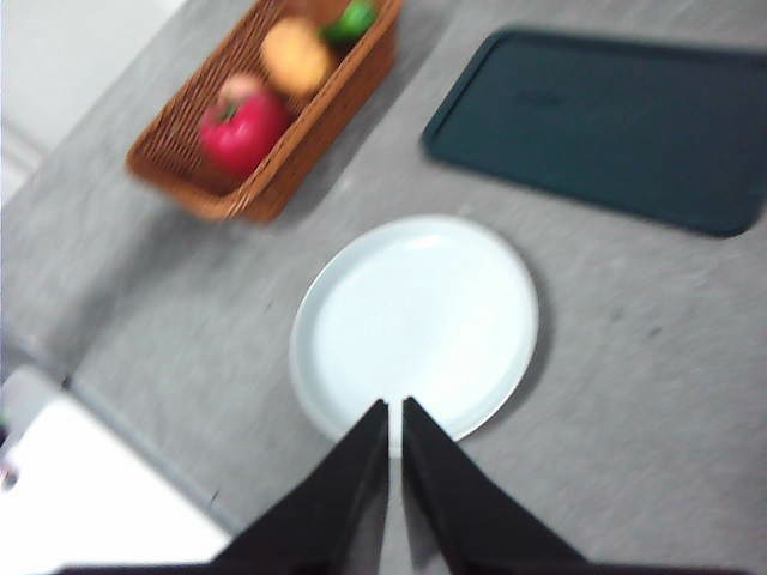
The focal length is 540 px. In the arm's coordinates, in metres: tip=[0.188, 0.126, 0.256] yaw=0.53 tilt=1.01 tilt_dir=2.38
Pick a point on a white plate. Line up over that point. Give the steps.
White plate: pixel (422, 310)
Spot straight below the gripper: (558, 550)
Gap right in the image ≈ -0.071 m
Gap up in the image ≈ 0.164 m
Image right, in the arm's axes = (cos(yaw), sin(yaw)) = (cos(0.53), sin(0.53)) = (0.863, 0.506)
Image up, in the arm's axes = (-sin(yaw), cos(yaw)) = (-0.506, 0.863)
Move = gap right * image right + gap up * image up = -0.071 * (0.863, 0.506) + 0.164 * (-0.506, 0.863) = (-0.144, 0.106) m
New position = tip + move = (0.188, 0.126) + (-0.144, 0.106) = (0.044, 0.232) m
Length of the move = sqrt((-0.144)^2 + 0.106^2) = 0.179 m
Lined up before moving (within 0.02 m)? 0.179 >= 0.02, so no
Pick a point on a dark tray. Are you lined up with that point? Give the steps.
Dark tray: pixel (651, 131)
Spot straight below the gripper: (558, 550)
Gap right in the image ≈ 0.114 m
Gap up in the image ≈ 0.276 m
Image right, in the arm's axes = (cos(yaw), sin(yaw)) = (cos(0.53), sin(0.53)) = (0.863, 0.506)
Image up, in the arm's axes = (-sin(yaw), cos(yaw)) = (-0.506, 0.863)
Move = gap right * image right + gap up * image up = 0.114 * (0.863, 0.506) + 0.276 * (-0.506, 0.863) = (-0.041, 0.296) m
New position = tip + move = (0.188, 0.126) + (-0.041, 0.296) = (0.147, 0.422) m
Length of the move = sqrt((-0.041)^2 + 0.296^2) = 0.299 m
Lined up (within 0.02 m)? 0.299 >= 0.02, so no
